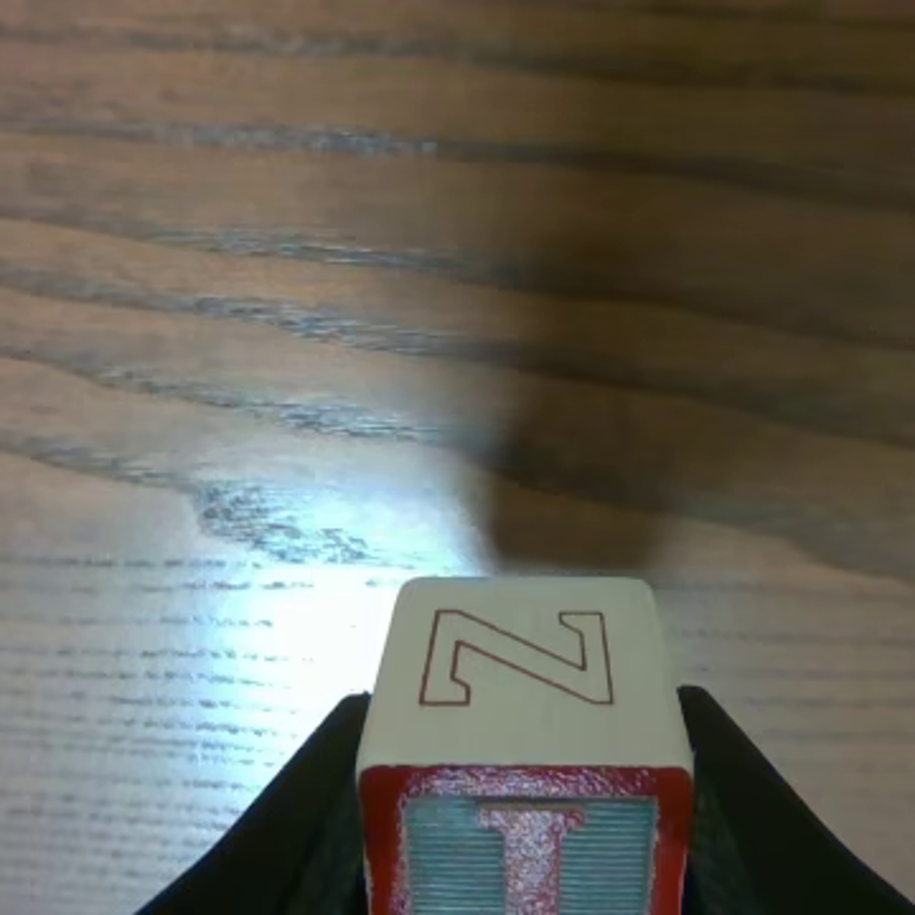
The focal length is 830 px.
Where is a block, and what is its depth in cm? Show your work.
Position in the image: (527, 758)
Edges: (362, 745), (687, 745)
Span in the image = 687 − 362 = 325 px
Physical span ≈ 3.0 cm
Distance = focal length × physical span / span in the image = 830 × 3.0 / 325 = 7.7 cm
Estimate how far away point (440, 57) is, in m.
0.110
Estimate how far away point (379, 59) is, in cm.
11.0
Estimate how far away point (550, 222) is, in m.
0.115
